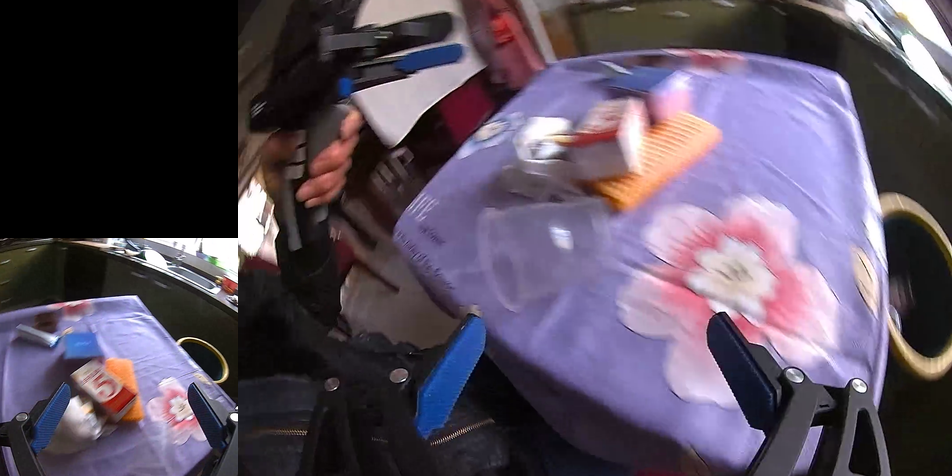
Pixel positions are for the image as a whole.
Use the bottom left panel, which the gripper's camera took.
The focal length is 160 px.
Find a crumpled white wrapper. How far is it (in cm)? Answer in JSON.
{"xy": [75, 427], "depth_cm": 18.9}
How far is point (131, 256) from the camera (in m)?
1.069
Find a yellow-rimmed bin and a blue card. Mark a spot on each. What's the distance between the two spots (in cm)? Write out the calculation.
Yellow-rimmed bin: at (207, 362), depth ≈ 61.9 cm
Blue card: at (82, 345), depth ≈ 31.7 cm
Offset in the image plane ≈ 44.1 cm
Depth offset = 61.9 - 31.7 = 30.2 cm
Distance = sqrt(offset in the image plane^2 + depth offset^2) = sqrt(44.1^2 + 30.2^2) = 53.4 cm
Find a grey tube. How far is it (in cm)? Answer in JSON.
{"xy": [36, 335], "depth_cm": 35.2}
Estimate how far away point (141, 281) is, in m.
1.003
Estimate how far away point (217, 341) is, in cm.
83.8
